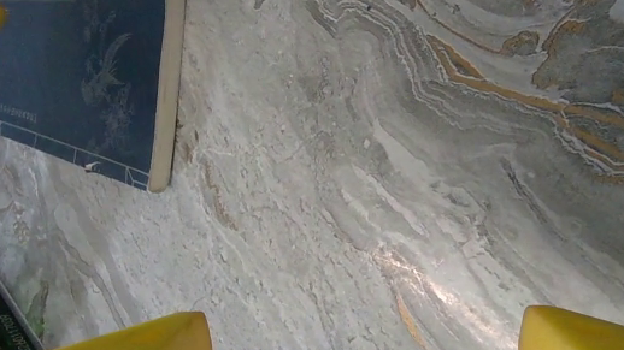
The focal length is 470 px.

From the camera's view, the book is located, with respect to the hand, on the left.
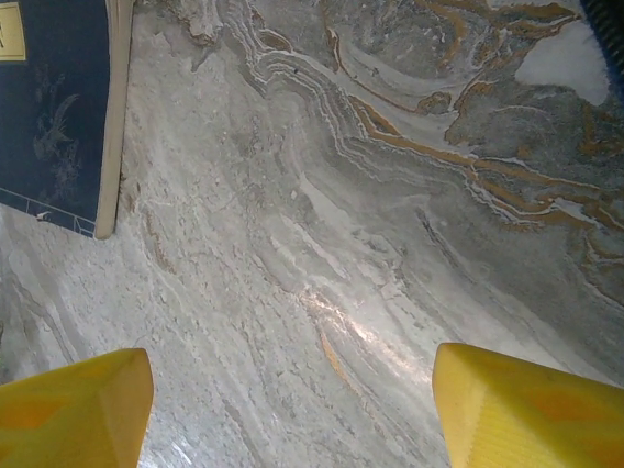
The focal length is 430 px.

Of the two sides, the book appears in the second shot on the left.
